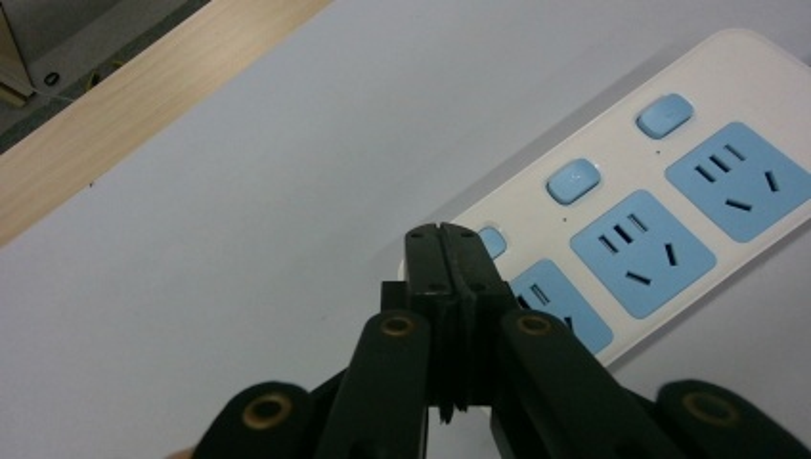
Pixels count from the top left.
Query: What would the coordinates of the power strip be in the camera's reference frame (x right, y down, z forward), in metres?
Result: (0.081, -0.005, 0.144)
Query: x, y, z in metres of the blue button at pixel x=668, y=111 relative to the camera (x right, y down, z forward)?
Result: (0.097, -0.043, 0.152)
